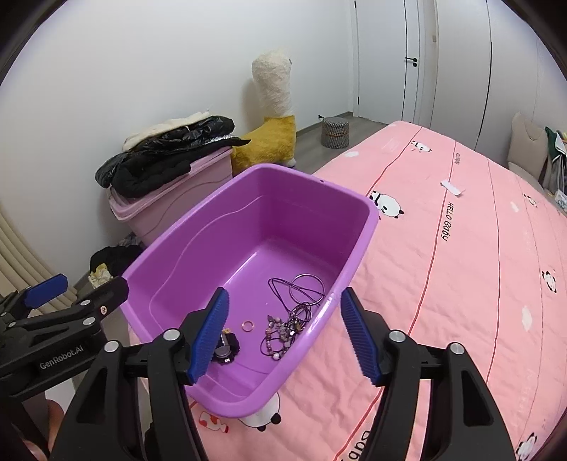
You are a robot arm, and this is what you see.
Prompt: Hey, which is nearer the camera, the pink panda-print bedspread near (461,266) or point (371,84)? Tell me briefly.
Response: Closer: the pink panda-print bedspread near (461,266)

Prompt: Hey, which is nearer the camera, point (319,399) or point (142,184)? Tell me briefly.
Response: Closer: point (319,399)

Prompt: Hey, which is nearer the camera, point (453,218) or point (141,100)? Tell me briefly.
Response: Closer: point (453,218)

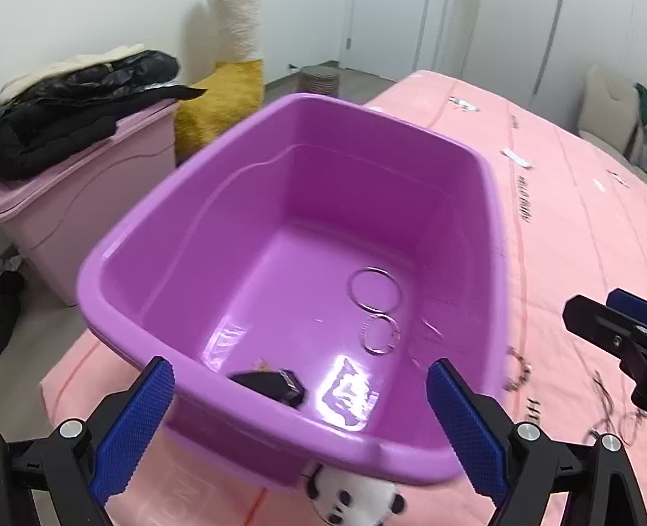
Prompt: Hey, which is nearer the camera, point (36,230) or the black case near (272,386)? Tell me briefly.
Response: Closer: the black case near (272,386)

Prompt: Hey, which is nearer the camera, point (315,282) or point (571,145)? Tell me briefly.
Response: Closer: point (315,282)

Prompt: Hey, which is nearer the camera, point (574,395) or point (238,427)? Tell me briefly.
Response: Closer: point (238,427)

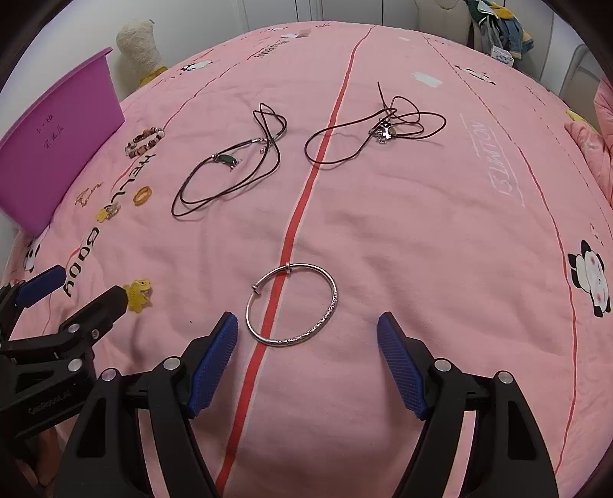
Prompt: Hey, which is nearer the camera, the silver pendant near (383,128) or point (442,397)? Tell me briefly.
Response: Closer: point (442,397)

Prompt: Hey, which is nearer the camera, point (360,378) or point (145,160)? Tell me briefly.
Response: Closer: point (360,378)

Prompt: Hey, which is nearer the camera, point (426,292) or the green pendant near (229,161)? Tell me briefly.
Response: Closer: point (426,292)

